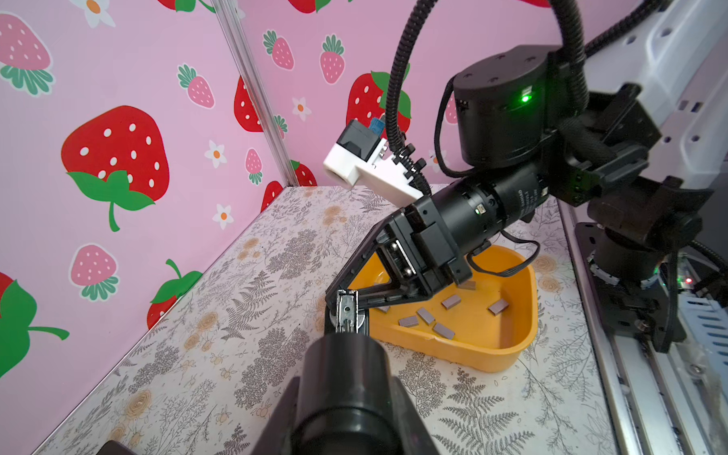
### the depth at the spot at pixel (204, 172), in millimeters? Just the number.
648

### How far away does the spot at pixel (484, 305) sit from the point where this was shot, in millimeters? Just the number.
407

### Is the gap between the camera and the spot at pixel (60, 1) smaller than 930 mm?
Yes

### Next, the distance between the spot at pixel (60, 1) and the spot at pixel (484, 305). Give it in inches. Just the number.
31.5

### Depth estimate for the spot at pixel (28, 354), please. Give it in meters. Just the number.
0.380

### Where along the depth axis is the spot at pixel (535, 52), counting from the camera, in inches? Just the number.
7.5

